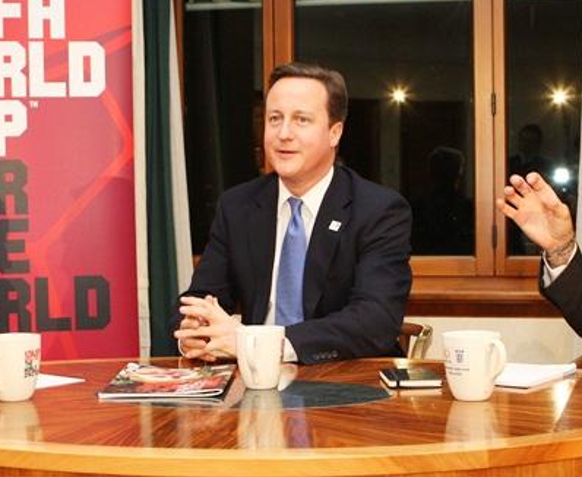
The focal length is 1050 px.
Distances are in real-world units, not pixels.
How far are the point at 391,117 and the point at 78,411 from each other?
10.3ft

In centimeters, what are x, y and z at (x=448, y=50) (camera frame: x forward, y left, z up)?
(444, -66, 79)

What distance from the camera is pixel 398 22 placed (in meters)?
4.51

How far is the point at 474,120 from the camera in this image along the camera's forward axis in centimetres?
431

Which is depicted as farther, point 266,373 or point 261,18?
point 261,18

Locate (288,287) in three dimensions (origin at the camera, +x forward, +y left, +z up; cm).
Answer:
(250, 1, -12)

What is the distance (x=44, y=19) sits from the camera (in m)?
3.61

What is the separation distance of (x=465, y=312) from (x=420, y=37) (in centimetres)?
121

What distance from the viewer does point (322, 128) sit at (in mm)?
2638

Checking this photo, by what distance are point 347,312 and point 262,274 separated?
33 centimetres

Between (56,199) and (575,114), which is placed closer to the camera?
(56,199)

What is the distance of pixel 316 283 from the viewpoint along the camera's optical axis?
97.3 inches

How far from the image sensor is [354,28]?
14.9 feet

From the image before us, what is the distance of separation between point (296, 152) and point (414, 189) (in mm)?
1987

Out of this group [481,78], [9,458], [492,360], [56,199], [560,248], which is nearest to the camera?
[9,458]

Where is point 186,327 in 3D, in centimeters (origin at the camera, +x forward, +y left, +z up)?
(210, 21, -18)

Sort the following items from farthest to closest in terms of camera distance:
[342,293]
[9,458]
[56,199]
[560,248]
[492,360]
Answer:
[56,199] > [342,293] > [560,248] > [492,360] > [9,458]

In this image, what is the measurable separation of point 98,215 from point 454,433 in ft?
8.12

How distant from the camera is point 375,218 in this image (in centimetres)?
251

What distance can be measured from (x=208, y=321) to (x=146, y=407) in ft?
1.71

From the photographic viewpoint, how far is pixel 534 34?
171 inches

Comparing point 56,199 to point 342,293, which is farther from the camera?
point 56,199

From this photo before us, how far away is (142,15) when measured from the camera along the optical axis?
13.7ft
